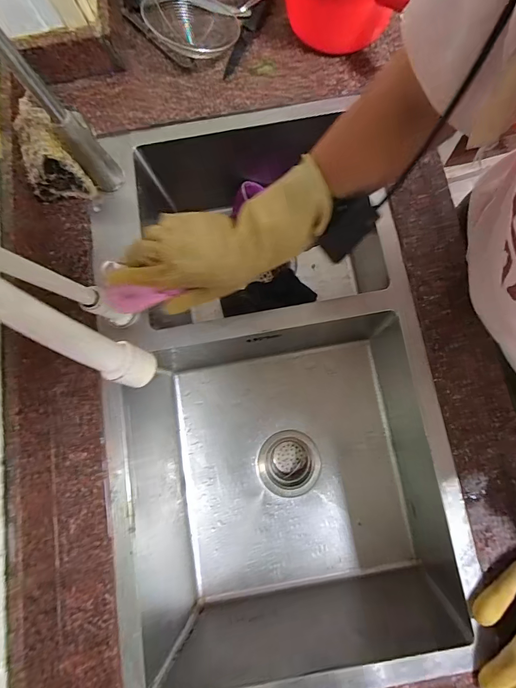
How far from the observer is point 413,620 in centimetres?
44.8

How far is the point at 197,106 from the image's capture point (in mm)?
534

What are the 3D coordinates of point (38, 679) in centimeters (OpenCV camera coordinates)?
(-21.8, 34.3, 40.2)

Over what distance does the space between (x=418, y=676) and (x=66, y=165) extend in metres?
0.730

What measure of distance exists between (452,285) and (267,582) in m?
0.547

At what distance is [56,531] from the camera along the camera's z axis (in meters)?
0.459

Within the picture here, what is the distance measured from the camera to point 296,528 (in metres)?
0.604

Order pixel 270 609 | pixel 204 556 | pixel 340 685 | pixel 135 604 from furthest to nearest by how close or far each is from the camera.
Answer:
pixel 204 556, pixel 270 609, pixel 135 604, pixel 340 685

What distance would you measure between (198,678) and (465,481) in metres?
0.392

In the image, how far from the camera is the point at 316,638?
1.503 feet

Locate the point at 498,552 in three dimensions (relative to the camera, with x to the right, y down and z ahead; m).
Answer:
(0.283, 0.241, 0.388)

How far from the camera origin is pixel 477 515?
39.8 centimetres

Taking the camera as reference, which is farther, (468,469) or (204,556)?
(204,556)

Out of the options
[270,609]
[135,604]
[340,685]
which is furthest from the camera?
[270,609]

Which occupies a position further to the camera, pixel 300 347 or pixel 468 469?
pixel 300 347

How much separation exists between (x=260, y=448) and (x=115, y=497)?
0.249 meters

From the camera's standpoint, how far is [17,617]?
0.396 meters

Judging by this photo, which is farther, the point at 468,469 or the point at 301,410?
the point at 301,410

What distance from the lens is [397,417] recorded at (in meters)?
0.601

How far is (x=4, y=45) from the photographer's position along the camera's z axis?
13.63 inches

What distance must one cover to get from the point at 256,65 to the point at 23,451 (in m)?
0.613

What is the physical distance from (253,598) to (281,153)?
2.507ft

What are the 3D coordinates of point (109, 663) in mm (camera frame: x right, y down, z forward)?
(-160, 358, 431)
